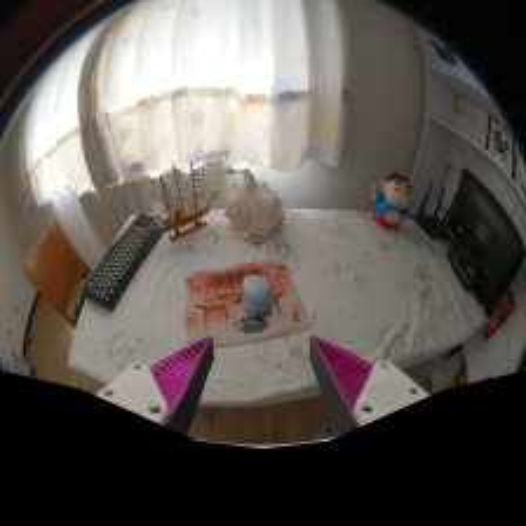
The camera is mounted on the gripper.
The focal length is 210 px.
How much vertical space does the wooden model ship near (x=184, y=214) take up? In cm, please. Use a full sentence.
The wooden model ship near (x=184, y=214) rises 15.9 centimetres from the table.
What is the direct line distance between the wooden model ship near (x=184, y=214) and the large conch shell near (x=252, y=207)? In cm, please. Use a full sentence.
Between the wooden model ship near (x=184, y=214) and the large conch shell near (x=252, y=207), the distance is 20.2 centimetres.
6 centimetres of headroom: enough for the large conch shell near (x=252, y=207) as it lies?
No
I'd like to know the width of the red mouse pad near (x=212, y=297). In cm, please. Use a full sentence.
The width across the red mouse pad near (x=212, y=297) works out to 25.9 centimetres.
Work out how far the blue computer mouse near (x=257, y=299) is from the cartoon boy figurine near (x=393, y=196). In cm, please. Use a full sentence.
distance from the blue computer mouse near (x=257, y=299) to the cartoon boy figurine near (x=393, y=196) is roughly 56.7 centimetres
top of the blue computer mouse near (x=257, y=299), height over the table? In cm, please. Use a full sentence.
Measured up from the table, the highest point of the blue computer mouse near (x=257, y=299) is at 5.5 centimetres.
